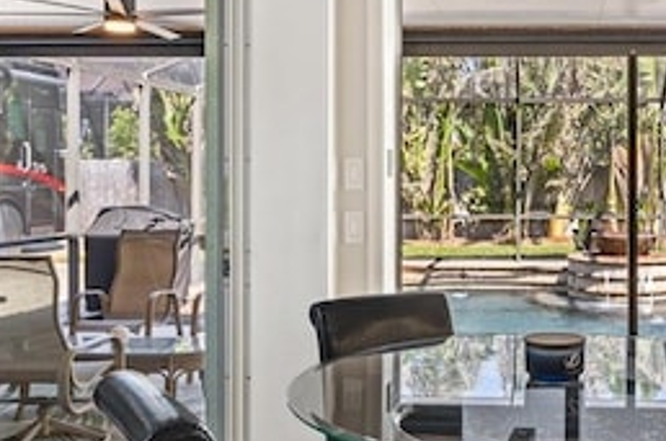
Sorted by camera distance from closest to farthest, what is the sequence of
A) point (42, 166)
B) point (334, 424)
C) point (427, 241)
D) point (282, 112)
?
point (334, 424), point (282, 112), point (427, 241), point (42, 166)

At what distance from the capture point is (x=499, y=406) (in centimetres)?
185

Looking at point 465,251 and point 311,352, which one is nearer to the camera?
point 311,352

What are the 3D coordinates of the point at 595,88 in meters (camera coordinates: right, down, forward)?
(1.40, -0.71, 4.37)

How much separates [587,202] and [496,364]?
2320 mm

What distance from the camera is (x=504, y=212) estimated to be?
4370 mm

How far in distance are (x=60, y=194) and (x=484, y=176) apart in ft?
11.3

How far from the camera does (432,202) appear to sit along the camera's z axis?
14.1ft

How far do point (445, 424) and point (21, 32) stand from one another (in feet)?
20.3

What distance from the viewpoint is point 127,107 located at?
621 cm

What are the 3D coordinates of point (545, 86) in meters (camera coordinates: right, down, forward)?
(1.15, -0.73, 4.45)

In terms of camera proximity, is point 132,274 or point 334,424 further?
point 132,274

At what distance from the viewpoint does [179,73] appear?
18.4 ft

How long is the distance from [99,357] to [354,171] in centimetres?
197

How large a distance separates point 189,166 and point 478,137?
171cm

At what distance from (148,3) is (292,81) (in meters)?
3.70

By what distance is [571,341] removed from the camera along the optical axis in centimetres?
210

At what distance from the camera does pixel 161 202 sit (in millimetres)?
5940

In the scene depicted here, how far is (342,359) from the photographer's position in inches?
95.7

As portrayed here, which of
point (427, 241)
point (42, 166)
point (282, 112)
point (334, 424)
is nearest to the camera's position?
point (334, 424)

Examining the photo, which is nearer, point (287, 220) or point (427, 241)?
point (287, 220)

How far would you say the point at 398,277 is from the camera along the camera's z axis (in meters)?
3.42

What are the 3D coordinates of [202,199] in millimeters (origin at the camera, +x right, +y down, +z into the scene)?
(-452, -81, 3291)
